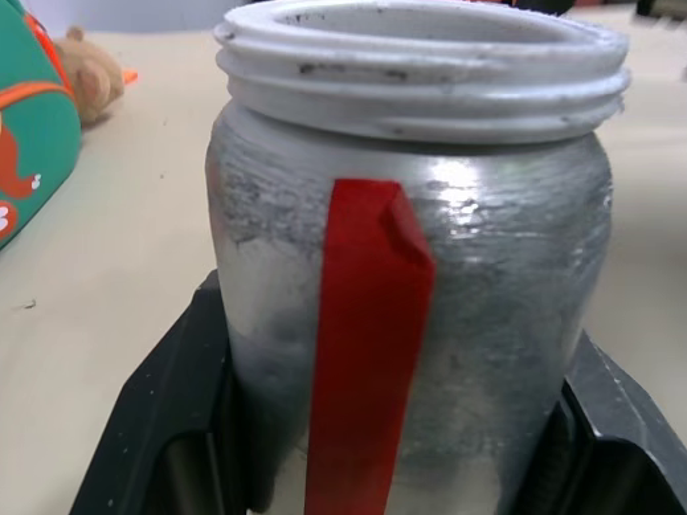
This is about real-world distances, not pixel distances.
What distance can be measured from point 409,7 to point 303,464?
0.062m

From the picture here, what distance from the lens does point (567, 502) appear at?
6.4 cm

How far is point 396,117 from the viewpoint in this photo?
0.172 ft

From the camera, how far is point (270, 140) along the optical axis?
56mm

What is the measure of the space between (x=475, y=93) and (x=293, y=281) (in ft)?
0.087

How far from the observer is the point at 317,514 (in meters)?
0.064

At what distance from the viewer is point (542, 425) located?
0.064 m

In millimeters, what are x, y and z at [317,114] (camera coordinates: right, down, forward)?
(-3, -15, 53)

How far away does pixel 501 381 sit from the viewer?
0.057m

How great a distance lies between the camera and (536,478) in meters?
0.067

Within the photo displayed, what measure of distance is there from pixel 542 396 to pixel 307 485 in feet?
0.095

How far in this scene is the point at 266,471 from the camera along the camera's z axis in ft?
0.219

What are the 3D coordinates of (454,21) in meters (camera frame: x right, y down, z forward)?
(0.015, -0.033, 0.072)

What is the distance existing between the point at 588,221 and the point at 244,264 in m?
0.038

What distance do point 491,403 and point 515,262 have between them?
0.016 meters

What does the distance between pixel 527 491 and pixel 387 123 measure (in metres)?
0.051

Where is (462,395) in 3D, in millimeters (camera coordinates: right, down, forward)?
(13, 15, 57)

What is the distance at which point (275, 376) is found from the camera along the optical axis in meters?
0.059
